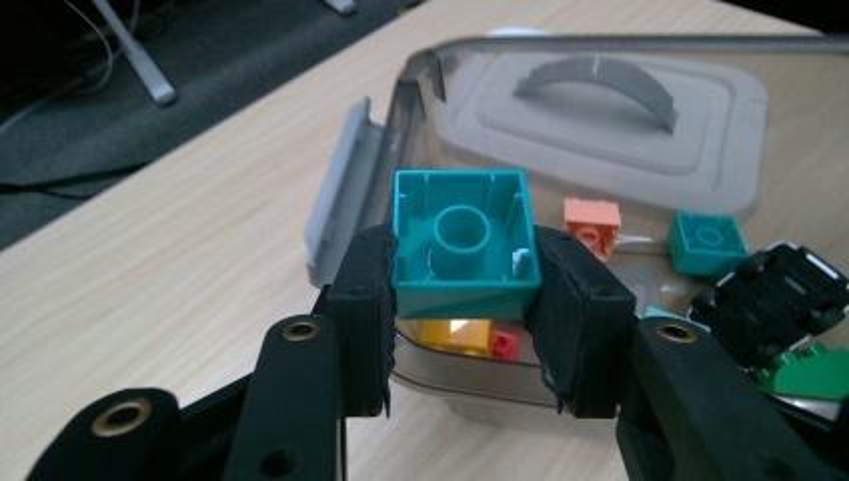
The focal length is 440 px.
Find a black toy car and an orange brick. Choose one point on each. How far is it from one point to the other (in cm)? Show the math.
Black toy car: at (771, 301), depth: about 21.2 cm
Orange brick: at (591, 223), depth: about 25.3 cm
Difference in the image plane: about 8.4 cm
Depth difference = 25.3 - 21.2 = 4.1 cm
Straight-line distance = sqrt(difference in the image plane^2 + depth difference^2) = sqrt(8.4^2 + 4.1^2) = 9.3 cm
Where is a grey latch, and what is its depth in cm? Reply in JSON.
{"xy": [335, 189], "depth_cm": 16.8}
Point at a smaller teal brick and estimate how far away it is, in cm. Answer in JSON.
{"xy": [705, 241], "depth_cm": 25.1}
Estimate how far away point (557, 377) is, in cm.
8.5
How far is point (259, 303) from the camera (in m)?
0.284
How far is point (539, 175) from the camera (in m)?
0.317
